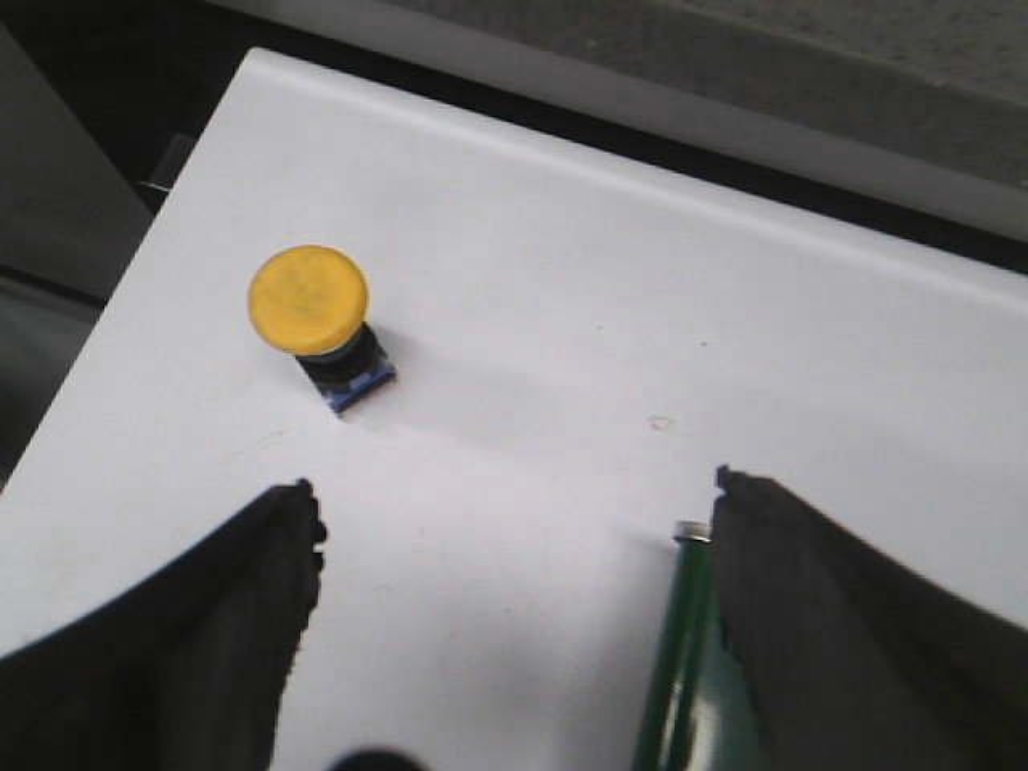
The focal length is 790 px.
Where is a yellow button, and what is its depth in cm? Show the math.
Location: (309, 293)
Edges: (249, 300), (368, 300)
Span in the image = 368 − 249 = 119 px
True span ≈ 3.8 cm
Distance = focal length × true span ÷ span in the image = 790 × 3.8 ÷ 119 = 25.2 cm
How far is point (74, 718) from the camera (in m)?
0.06
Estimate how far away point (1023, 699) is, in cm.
6.3
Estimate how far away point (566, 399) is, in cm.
31.9
